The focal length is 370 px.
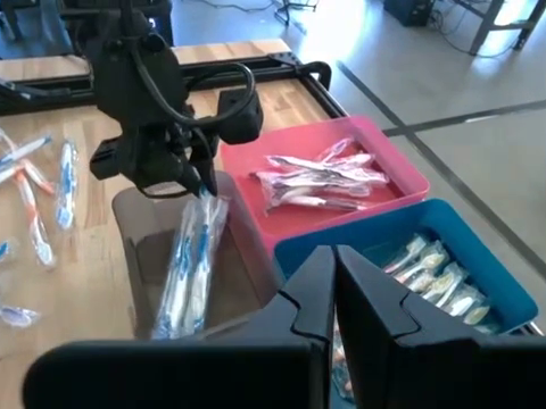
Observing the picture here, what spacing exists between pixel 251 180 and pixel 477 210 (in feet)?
5.191

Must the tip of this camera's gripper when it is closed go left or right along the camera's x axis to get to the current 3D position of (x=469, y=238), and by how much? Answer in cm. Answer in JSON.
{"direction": "right", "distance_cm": 22.8}

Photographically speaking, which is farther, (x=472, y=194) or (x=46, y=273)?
(x=472, y=194)

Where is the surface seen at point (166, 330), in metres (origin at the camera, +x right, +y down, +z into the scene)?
(-0.099, 0.118, 0.360)

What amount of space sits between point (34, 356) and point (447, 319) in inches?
17.24

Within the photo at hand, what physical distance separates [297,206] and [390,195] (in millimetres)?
148

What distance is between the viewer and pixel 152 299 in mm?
434

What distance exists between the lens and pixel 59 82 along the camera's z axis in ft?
2.253

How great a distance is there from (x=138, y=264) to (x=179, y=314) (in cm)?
12.1

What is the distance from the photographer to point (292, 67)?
781mm

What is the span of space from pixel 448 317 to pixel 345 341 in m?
0.035

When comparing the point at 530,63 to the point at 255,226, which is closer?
the point at 255,226

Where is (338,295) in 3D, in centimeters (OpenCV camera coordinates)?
(1.6, 2.3, 9.2)

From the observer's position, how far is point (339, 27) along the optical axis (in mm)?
3073

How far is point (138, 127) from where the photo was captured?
1.093ft

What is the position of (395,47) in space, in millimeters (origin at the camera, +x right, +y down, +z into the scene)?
(996, -1284, 2921)

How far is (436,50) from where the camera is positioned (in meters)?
2.934

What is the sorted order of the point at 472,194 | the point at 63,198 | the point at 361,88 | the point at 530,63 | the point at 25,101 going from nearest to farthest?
the point at 63,198
the point at 25,101
the point at 472,194
the point at 361,88
the point at 530,63

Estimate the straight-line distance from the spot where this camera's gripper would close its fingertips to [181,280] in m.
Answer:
0.315

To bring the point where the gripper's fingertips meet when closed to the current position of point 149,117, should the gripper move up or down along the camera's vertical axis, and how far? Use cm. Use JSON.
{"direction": "up", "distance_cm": 8.4}

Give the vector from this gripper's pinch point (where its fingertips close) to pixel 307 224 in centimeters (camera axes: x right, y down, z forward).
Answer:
(2.9, 1.0, 41.2)

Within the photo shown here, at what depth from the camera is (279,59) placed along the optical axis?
0.799m

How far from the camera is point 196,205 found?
0.457 m

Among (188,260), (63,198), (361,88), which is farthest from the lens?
(361,88)

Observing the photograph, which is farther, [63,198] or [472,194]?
[472,194]

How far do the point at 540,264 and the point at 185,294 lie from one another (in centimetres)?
174.8

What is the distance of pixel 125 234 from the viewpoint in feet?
1.469
